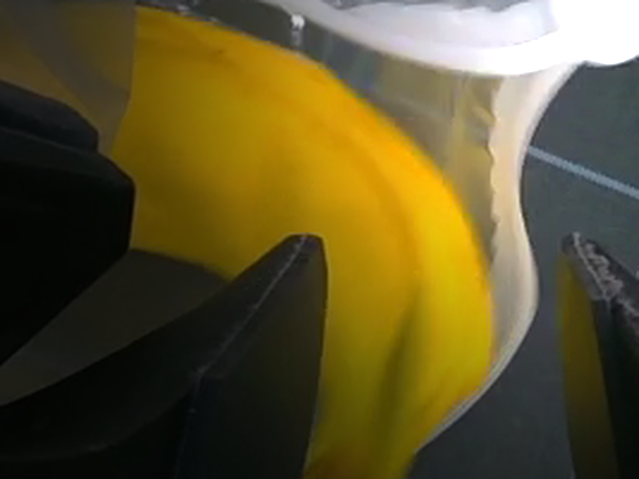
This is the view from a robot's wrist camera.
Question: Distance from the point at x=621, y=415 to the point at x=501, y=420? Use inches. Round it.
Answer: 8

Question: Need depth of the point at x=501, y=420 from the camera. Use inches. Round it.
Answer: 11

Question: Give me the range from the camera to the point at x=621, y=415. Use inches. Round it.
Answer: 4

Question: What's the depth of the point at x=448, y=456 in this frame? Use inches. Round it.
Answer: 11

